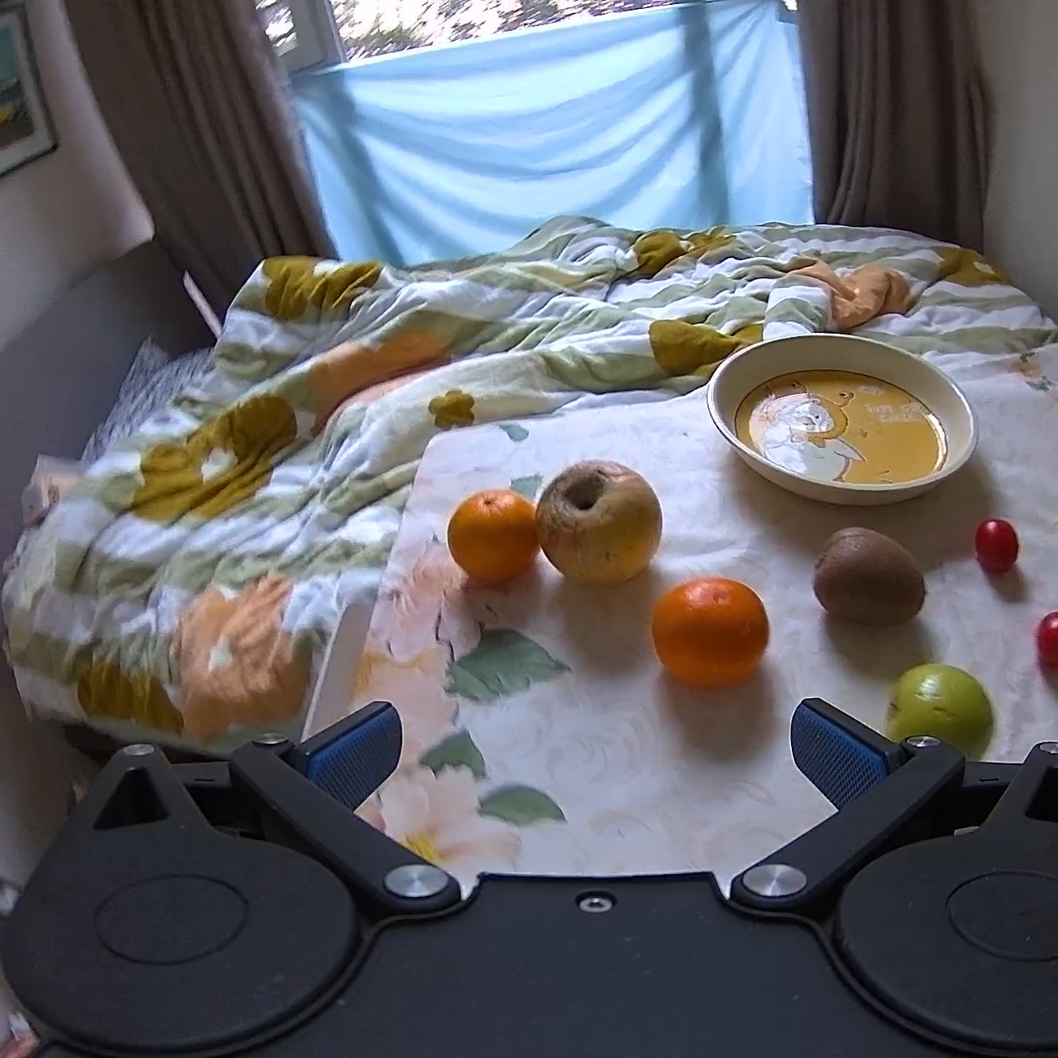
**How far does the camera sit from the cream bowl (centimeters)?**
44.7 centimetres

**Does the orange at [710, 626] measure wider than 10 centimetres across? Answer yes or no.**
no

**Next: the kiwi or the flowered quilt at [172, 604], which is closer to the camera?**
the kiwi

**Is the cream plate or the orange at [710, 626] the nearer one?**
the orange

**So how far is the flowered quilt at [172, 604] from the cream plate at [837, 417] (centimeters)?**
81.0 centimetres

